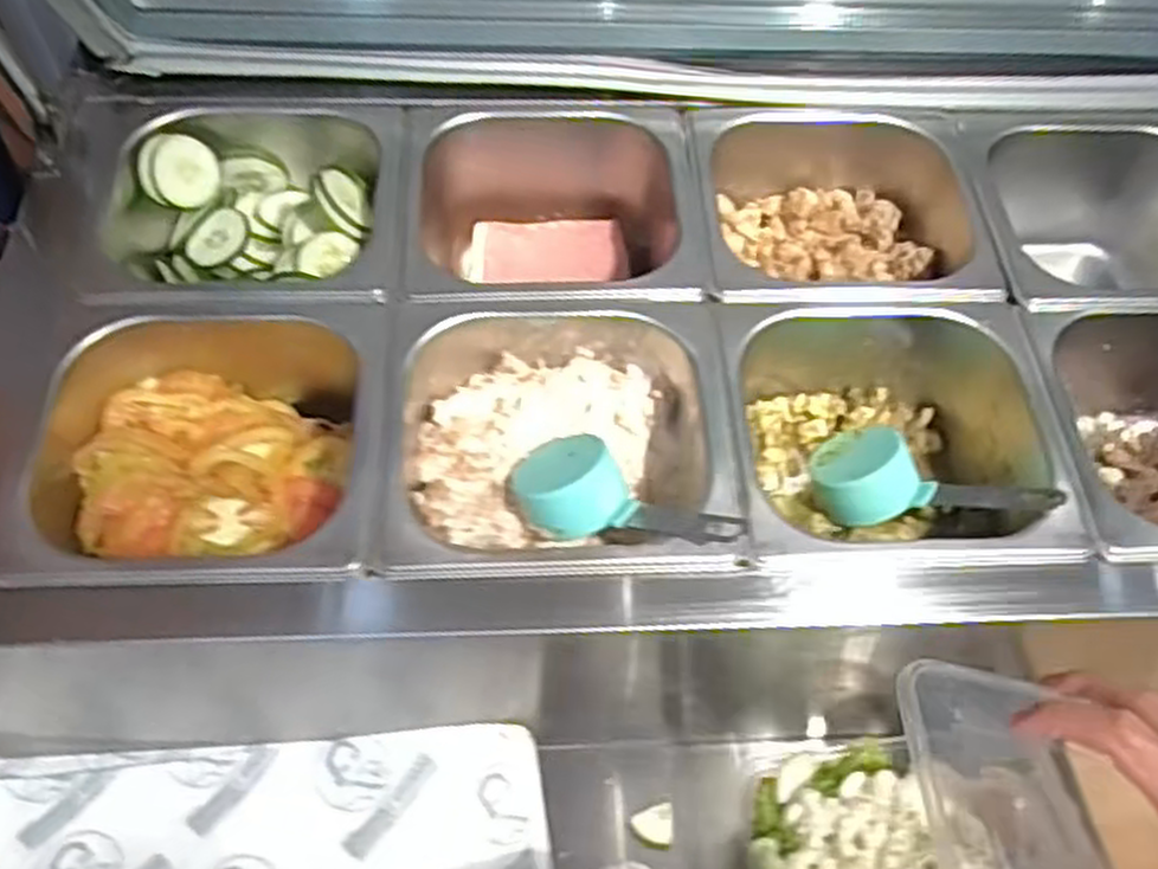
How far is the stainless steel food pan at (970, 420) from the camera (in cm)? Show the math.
Endpoints: (732, 439), (1059, 439)
Real size ~ 18.2 cm
Size in the image = 1059 - 732 = 327 px
Focal length ~ 940 px
Depth = focal length * real size / size in the image = 940 * 18.2 / 327 = 52.3 cm
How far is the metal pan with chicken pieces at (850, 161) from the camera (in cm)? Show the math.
Endpoints: (703, 209), (979, 209)
Real size ~ 17.8 cm
Size in the image = 979 - 703 = 276 px
Depth = focal length * real size / size in the image = 940 * 17.8 / 276 = 60.6 cm
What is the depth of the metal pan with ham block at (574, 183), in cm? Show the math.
Endpoints: (406, 201), (700, 202)
Real size ~ 18.6 cm
Size in the image = sqrt((700 - 406)**2 + (202 - 201)**2) = 294 px
Depth = focal length * real size / size in the image = 940 * 18.6 / 294 = 59.5 cm
